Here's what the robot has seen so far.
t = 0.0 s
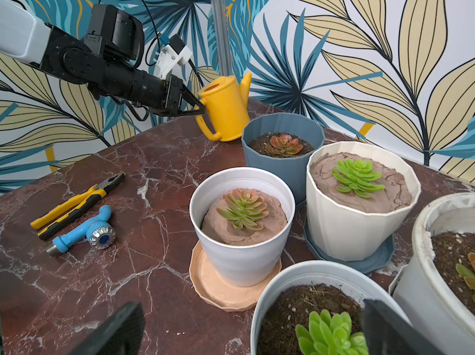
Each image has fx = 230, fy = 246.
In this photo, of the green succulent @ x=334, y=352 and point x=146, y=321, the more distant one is point x=146, y=321.
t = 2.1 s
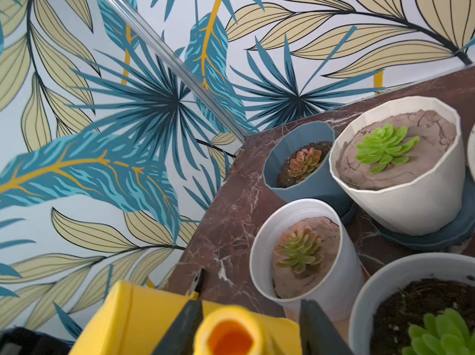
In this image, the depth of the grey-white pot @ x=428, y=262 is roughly 7.2 in.
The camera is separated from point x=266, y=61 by 24.7 in.
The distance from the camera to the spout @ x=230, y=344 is 2.8 in.
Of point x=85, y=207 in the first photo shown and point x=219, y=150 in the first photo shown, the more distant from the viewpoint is point x=219, y=150 in the first photo shown.
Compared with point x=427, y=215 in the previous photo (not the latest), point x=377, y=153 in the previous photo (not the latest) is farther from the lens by 4.5 in.
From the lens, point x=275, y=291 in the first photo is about 8.9 in away.
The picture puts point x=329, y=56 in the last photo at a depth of 20.9 in.
